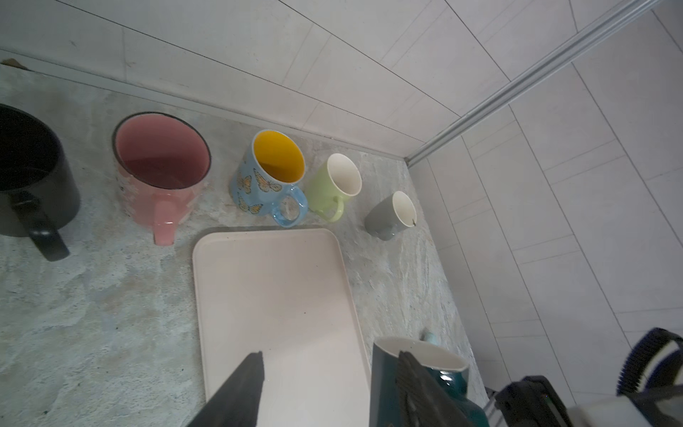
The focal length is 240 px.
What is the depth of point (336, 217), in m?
0.43
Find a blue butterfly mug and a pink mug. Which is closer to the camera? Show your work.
Blue butterfly mug: at (250, 181), depth ≈ 34.7 cm
Pink mug: at (162, 154), depth ≈ 29.0 cm
Comparison: 29.0 < 34.7
Answer: pink mug
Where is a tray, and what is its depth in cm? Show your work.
Location: (271, 282)
Edges: (200, 337), (357, 322)
Size in pixels = √((357 - 200)² + (337 - 322)²) = 158 px
True size ≈ 27.3 cm
Distance = focal length × true size / size in pixels = 240 × 27.3 / 158 = 41.5 cm
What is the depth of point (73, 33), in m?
0.31
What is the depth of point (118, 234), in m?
0.30
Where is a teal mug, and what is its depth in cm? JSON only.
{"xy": [446, 367], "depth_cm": 19.4}
